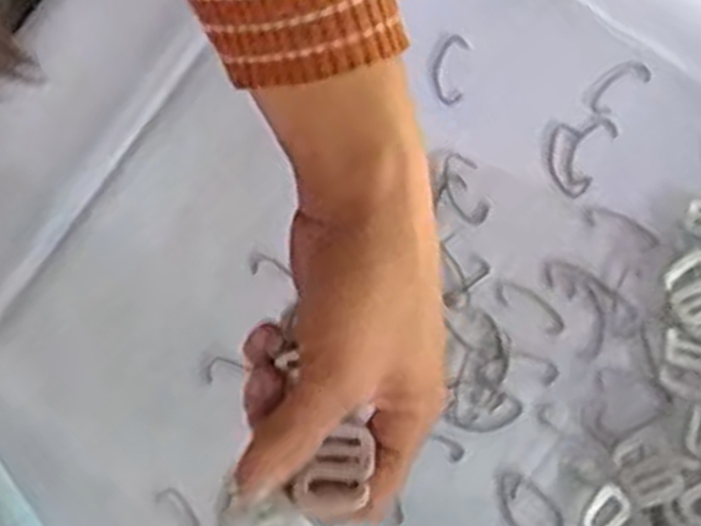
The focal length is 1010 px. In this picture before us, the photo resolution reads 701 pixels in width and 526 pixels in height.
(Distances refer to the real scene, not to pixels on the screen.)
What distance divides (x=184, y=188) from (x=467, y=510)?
21.0 centimetres

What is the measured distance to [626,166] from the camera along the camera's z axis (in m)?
0.537

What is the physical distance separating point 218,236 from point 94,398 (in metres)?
0.102

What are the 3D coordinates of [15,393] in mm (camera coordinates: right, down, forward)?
(-165, 64, 480)

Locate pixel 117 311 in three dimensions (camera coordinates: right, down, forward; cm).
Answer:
(-11.6, 2.4, 49.3)

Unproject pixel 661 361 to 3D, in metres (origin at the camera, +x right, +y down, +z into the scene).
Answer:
(0.150, 0.049, 0.513)

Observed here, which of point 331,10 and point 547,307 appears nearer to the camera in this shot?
point 331,10

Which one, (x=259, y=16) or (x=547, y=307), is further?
(x=547, y=307)

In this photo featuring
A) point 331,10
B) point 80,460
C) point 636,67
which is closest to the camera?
point 331,10

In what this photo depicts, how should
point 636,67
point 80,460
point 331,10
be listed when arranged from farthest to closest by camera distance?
point 636,67
point 80,460
point 331,10

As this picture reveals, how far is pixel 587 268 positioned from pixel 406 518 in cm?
15.4

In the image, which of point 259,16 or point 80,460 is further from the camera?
point 80,460

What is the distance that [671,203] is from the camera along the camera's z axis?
53.4 cm

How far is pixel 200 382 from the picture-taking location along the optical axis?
483 mm

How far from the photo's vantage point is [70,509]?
46.3 centimetres

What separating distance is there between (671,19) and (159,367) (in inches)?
12.75

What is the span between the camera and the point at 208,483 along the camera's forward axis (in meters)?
0.471

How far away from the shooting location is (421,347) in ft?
1.091

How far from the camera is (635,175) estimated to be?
53.7 centimetres

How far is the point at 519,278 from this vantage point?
515 mm

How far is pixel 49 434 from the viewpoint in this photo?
1.560 ft

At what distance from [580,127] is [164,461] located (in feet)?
0.890

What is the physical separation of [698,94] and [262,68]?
0.312 metres
